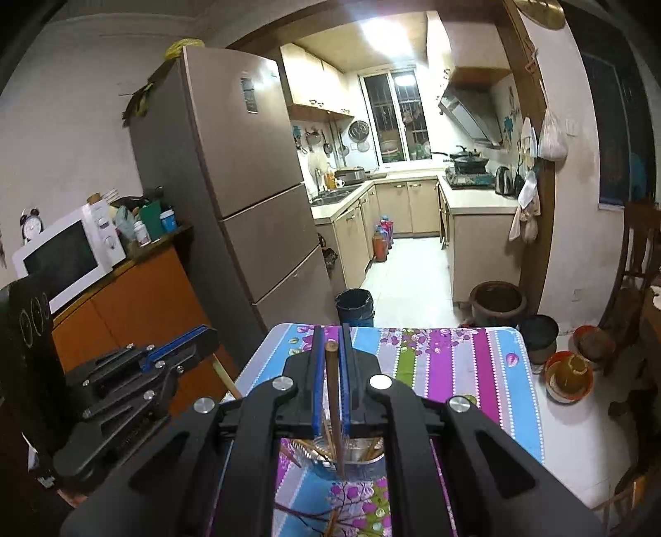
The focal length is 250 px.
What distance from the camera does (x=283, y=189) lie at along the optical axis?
109.5 cm

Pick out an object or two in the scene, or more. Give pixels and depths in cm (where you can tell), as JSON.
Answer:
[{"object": "metal container", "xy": [364, 459], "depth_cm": 30.6}, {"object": "brown chopstick", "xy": [334, 396]}]

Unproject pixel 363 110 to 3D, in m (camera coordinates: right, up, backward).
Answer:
(0.422, 2.185, -2.878)

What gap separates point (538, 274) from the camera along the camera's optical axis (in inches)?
46.03

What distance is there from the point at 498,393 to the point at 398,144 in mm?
3412

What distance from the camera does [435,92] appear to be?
8.031 feet

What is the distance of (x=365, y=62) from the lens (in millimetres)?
2321

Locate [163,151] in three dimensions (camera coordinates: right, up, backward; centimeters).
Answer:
(-70.6, 50.7, -79.6)

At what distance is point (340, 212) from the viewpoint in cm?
191.8

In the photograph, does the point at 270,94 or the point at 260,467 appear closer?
the point at 260,467

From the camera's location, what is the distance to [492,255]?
1.450 meters

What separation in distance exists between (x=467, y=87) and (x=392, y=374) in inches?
83.59

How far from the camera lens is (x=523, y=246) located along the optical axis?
1.328 meters

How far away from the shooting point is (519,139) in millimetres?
1153

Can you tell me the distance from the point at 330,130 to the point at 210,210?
283.7 centimetres

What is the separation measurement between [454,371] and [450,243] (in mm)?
1410

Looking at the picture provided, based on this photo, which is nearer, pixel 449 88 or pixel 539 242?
pixel 539 242

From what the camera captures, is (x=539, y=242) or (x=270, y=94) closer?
(x=270, y=94)
